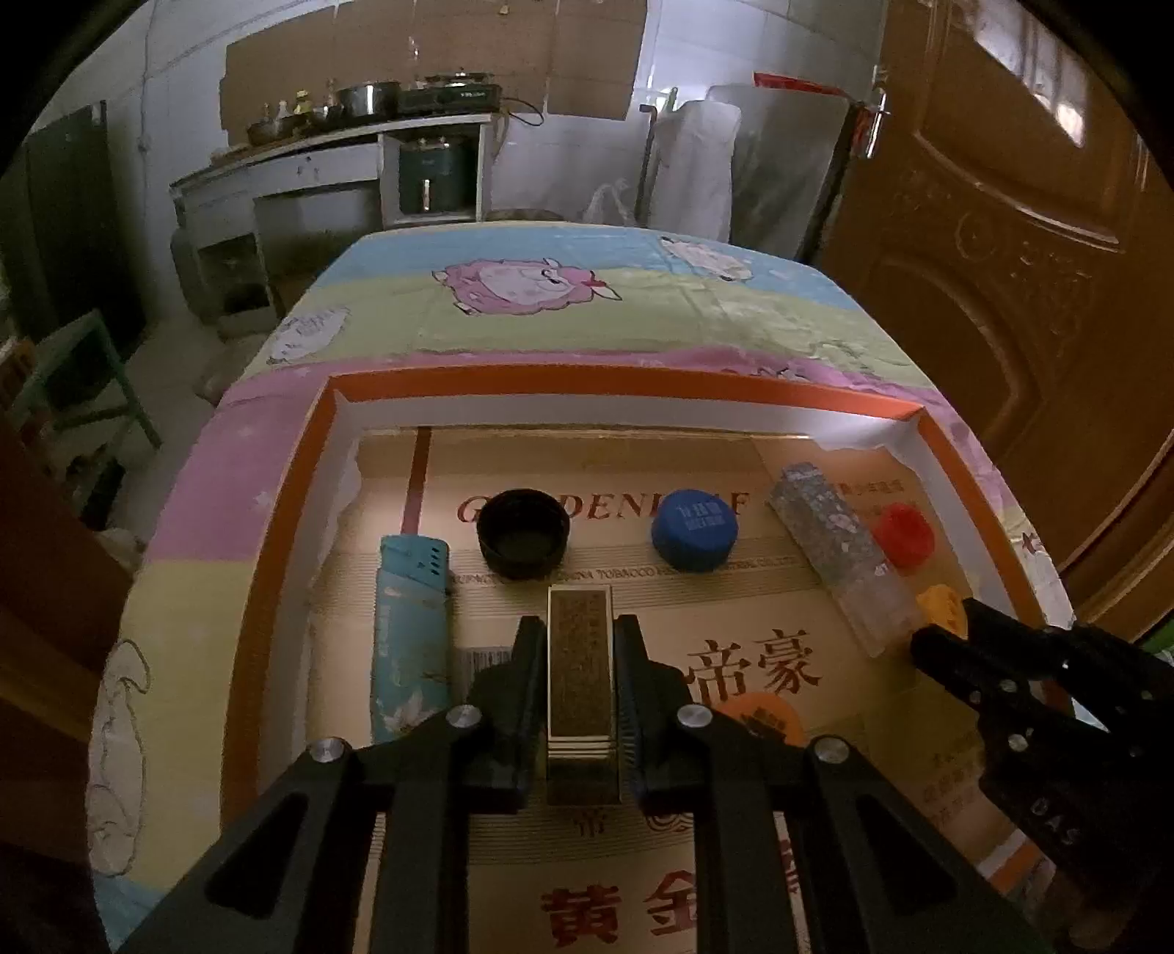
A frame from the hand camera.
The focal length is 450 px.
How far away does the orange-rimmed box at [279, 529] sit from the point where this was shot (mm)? 117 millimetres.
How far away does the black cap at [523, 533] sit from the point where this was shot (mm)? 148 millimetres.
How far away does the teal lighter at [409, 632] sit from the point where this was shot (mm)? 115 millimetres.
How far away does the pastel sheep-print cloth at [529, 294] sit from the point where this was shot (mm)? 280 millimetres.
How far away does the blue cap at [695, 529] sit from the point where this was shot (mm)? 148 millimetres.
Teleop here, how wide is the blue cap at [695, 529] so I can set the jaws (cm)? 2.9 centimetres.
